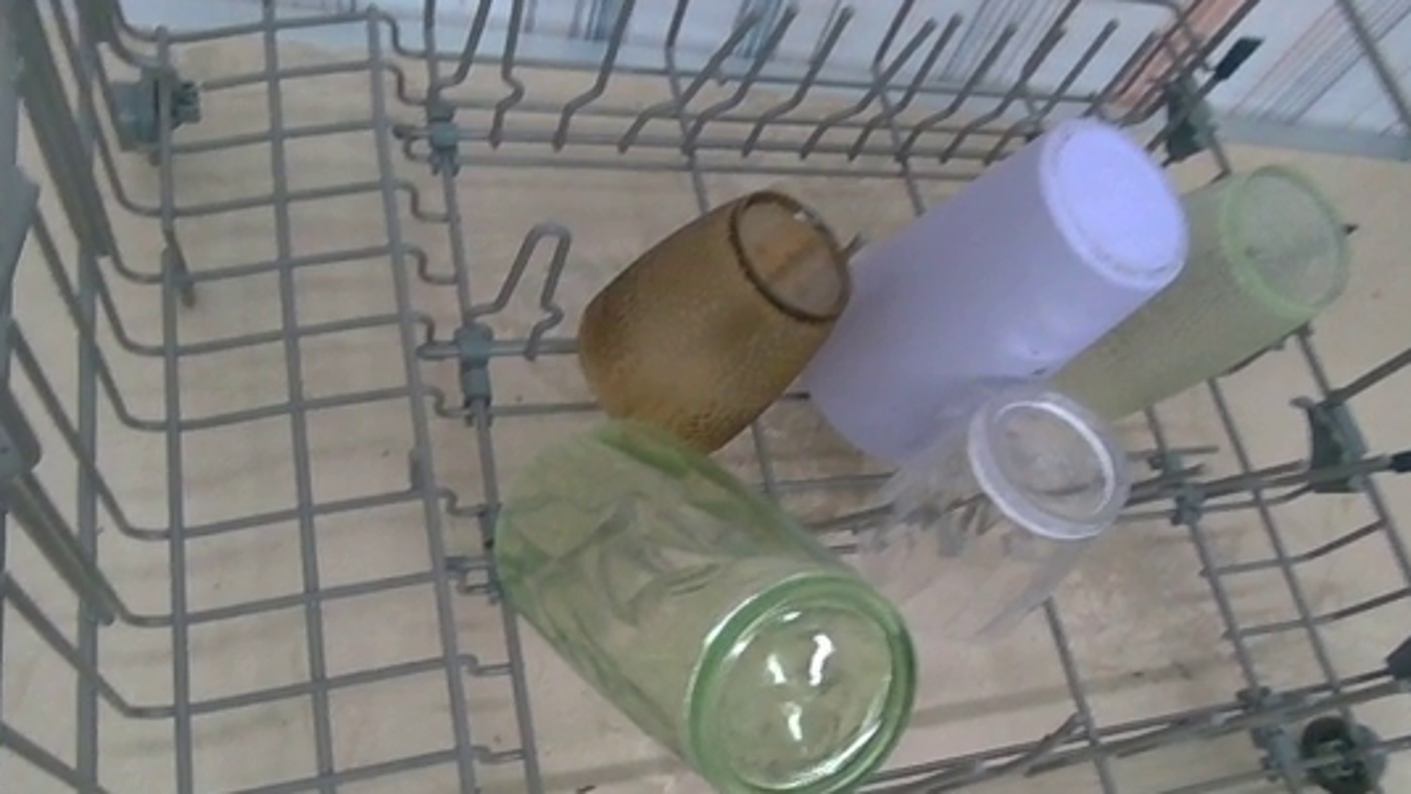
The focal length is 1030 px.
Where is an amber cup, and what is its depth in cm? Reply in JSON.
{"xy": [708, 328], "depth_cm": 33.0}
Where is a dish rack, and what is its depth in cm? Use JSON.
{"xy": [257, 341], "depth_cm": 37.1}
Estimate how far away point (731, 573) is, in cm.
24.9
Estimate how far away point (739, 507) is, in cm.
28.0
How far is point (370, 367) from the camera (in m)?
0.409
